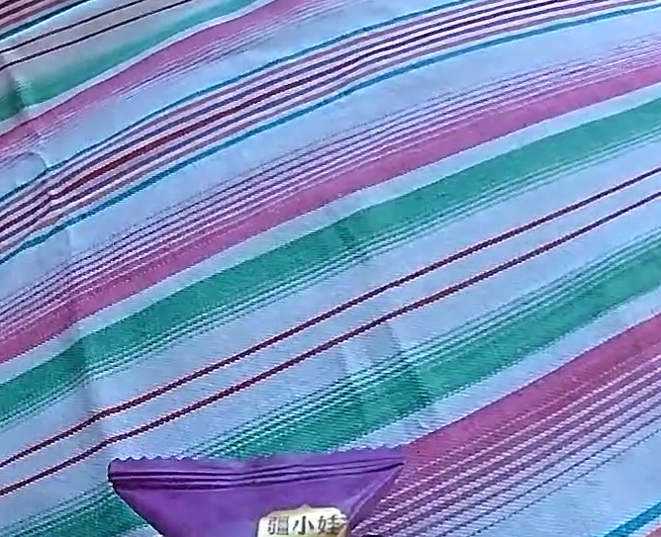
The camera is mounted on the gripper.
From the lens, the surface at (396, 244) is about 15.8 centimetres away.
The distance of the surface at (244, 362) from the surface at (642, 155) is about 13.1 centimetres.
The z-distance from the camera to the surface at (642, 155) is 16.5 centimetres.
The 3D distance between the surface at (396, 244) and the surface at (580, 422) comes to 6.4 centimetres.
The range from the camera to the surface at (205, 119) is 19.8 centimetres.
